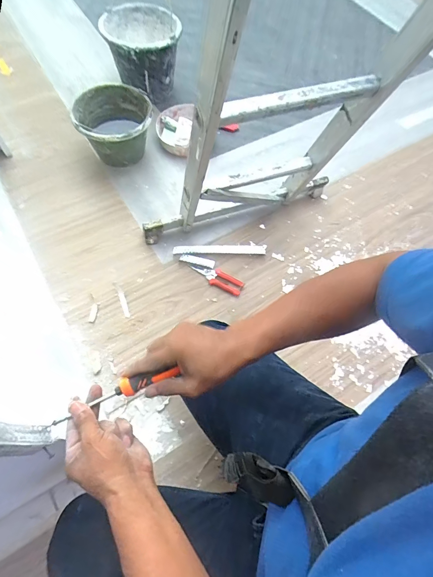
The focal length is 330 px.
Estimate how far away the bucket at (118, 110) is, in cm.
108.0
